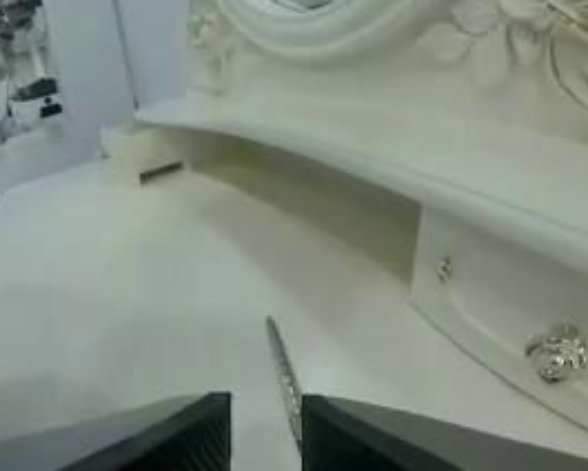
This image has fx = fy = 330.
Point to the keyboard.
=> no keyboard in view
Estimate how far point column 125, row 407 lies from point column 249, row 63 in the physical scene.
=> 42 centimetres
What is the distance between point column 458, row 78 and point column 47, row 347, measured point to point?
=> 35 centimetres
What is the depth value of the stick?
=> 17 centimetres
